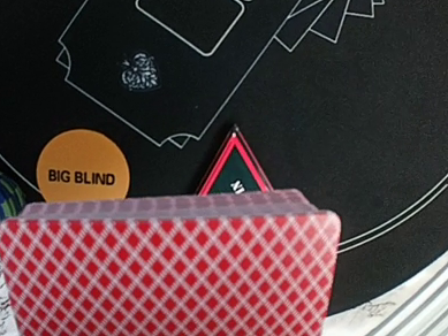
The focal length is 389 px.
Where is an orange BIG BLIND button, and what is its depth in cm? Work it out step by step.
Position in the image: (82, 177)
Opposite edges: (36, 167), (125, 163)
Size in the image = √((125 − 36)² + (167 − 163)²) = 89 px
Physical size ≈ 4.7 cm
Distance from the camera = focal length × physical size / size in the image = 389 × 4.7 / 89 = 20.5 cm
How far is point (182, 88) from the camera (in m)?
0.190
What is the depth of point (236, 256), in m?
0.065
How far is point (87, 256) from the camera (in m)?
0.066
